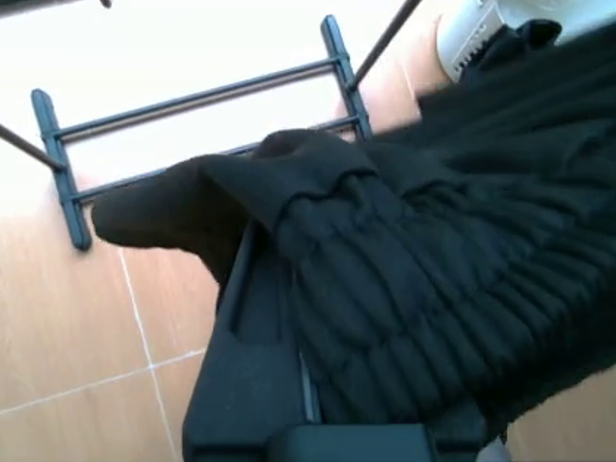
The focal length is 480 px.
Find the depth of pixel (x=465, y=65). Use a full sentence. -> From the viewpoint of this photo, pixel (x=465, y=65) is 46.5 inches away.
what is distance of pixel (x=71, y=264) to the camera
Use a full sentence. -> Relative to the camera, pixel (x=71, y=264) sits at a depth of 43.2 inches.
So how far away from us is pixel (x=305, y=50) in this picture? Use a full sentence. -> Pixel (x=305, y=50) sits 49.1 inches from the camera.
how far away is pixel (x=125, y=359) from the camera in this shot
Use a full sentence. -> Pixel (x=125, y=359) sits 43.3 inches from the camera.
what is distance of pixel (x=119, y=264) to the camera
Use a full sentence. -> The z-distance from the camera to pixel (x=119, y=264) is 43.9 inches.
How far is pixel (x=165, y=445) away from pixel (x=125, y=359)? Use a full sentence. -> The vector from pixel (x=165, y=445) to pixel (x=125, y=359) has a length of 8.6 inches.
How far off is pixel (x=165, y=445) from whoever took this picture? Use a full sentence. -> Pixel (x=165, y=445) is at a depth of 43.2 inches.
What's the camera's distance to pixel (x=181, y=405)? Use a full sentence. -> The range from the camera to pixel (x=181, y=405) is 43.8 inches.
